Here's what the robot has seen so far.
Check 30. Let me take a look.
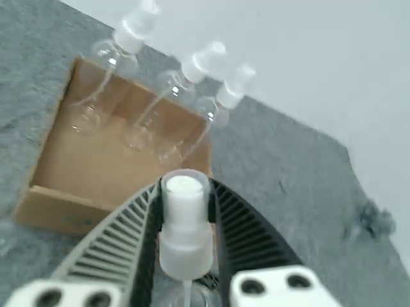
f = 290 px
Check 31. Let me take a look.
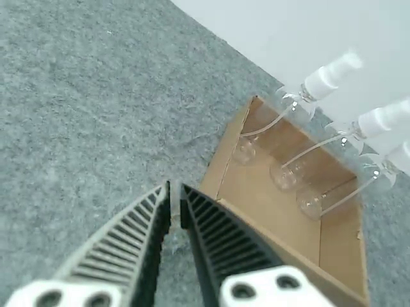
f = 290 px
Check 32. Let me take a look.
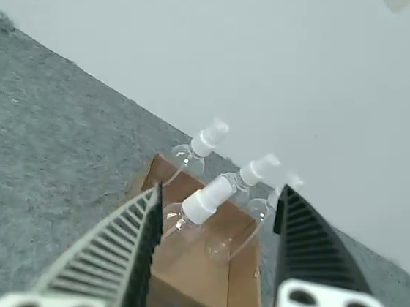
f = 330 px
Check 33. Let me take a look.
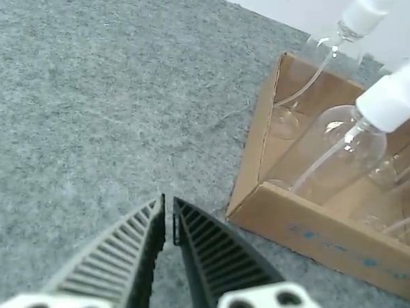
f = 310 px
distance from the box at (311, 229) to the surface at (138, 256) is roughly 136 mm
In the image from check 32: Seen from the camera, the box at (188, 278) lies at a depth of 370 mm.
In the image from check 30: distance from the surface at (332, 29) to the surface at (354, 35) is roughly 53 mm
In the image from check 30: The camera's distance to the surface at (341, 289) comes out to 419 mm.
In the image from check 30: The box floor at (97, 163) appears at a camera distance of 293 mm.
